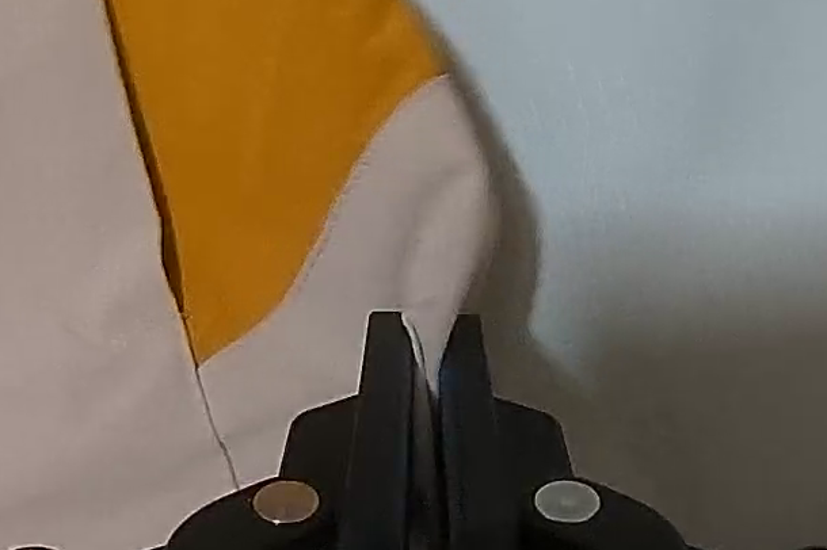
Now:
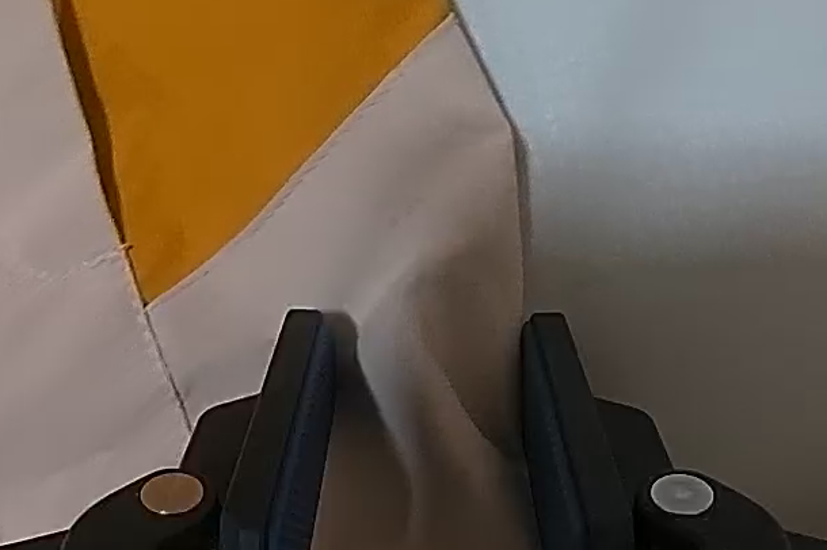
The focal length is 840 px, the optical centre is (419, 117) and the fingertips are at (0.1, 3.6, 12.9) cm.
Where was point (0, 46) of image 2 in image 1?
[80, 136]
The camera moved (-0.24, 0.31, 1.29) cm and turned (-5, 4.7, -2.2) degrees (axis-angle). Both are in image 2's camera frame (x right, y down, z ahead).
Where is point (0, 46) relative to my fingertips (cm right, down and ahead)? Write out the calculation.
Match in image 1: (80, 136)
Lens distortion: too large to triangulate
Depth ≈ 14.4 cm
Right of the camera ≈ -7.9 cm
Down from the camera ≈ -1.3 cm
Offset = (right, down, depth) - fingertips = (-7.9, -1.3, 14.4) - (0.1, 3.6, 12.9) = (-8.0, -4.9, 1.5) cm
Between the fingers? no
